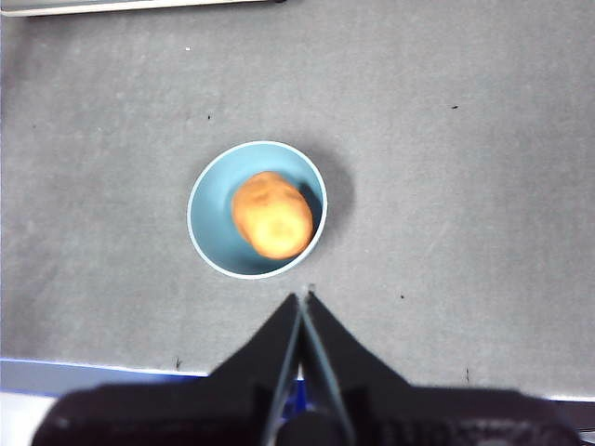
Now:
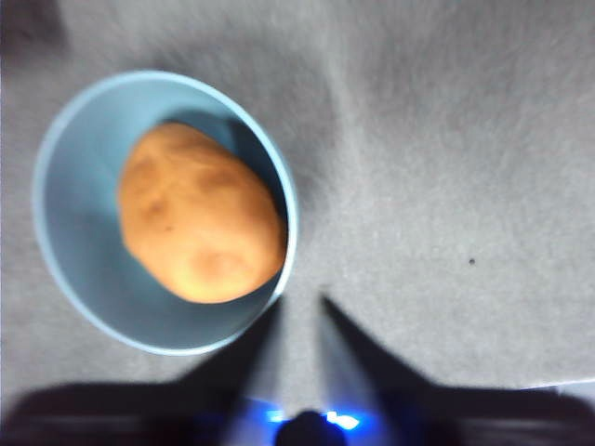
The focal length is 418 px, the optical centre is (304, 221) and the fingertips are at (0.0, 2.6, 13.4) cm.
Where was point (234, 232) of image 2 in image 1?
[294, 217]
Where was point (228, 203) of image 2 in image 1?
[296, 205]
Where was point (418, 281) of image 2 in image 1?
[370, 300]
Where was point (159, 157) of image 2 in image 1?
[268, 179]
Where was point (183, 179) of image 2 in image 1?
[279, 189]
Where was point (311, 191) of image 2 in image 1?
[327, 234]
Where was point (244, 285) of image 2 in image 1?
[287, 246]
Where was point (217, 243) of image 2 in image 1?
[285, 218]
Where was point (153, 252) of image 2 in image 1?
[253, 213]
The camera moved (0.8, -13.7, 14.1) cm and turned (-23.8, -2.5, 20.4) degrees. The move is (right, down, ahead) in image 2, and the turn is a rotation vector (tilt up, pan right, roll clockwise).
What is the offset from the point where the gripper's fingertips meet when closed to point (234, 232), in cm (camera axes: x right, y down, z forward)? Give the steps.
In image 1: (294, 217)
Lens distortion: small
With the camera's turn undone = (294, 217) rotated by (23.8, 2.5, -20.4) degrees = (278, 37)
Parallax in y = 37 - 232 = -195 px
Pixels from centre = 37 - 221 = -184 px
Depth = (focal length × move down - pixels from centre × move ahead) / parallax = (418 × (-13.7) - (-184) × 14.1) / (-195) = (-5726.6 - (-2594.4)) / (-195) = -3132.2 / (-195) = 16.1 cm
Right of the camera = (x - centre x) × depth / focal length = (234 - 304) × 16.1 / 418 = -2.7 cm
Down from the camera = (y - centre y) × depth / focal length = (232 - 221) × 16.1 / 418 = 0.4 cm
From the fingertips = (right, down, depth) - fingertips = (-2.7, 0.4, 16.1) - (0.0, 2.6, 13.4) = (-2.7, -2.2, 2.7) cm
Between the fingers? no
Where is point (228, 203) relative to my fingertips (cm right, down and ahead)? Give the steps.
In image 1: (296, 205)
Lens distortion: small
With the camera's turn undone = (296, 205) rotated by (23.8, 2.5, -20.4) degrees = (275, 22)
Parallax in y = 22 - 203 = -181 px
Pixels from centre = 22 - 221 = -199 px
Depth = (focal length × move down - pixels from centre × move ahead) / parallax = (418 × (-13.7) - (-199) × 14.1) / (-181) = (-5726.6 - (-2805.9)) / (-181) = -2920.7 / (-181) = 16.1 cm
Right of the camera = (x - centre x) × depth / focal length = (228 - 304) × 16.1 / 418 = -2.9 cm
Down from the camera = (y - centre y) × depth / focal length = (203 - 221) × 16.1 / 418 = -0.7 cm
From the fingertips = (right, down, depth) - fingertips = (-2.9, -0.7, 16.1) - (0.0, 2.6, 13.4) = (-2.9, -3.3, 2.7) cm
Between the fingers? no
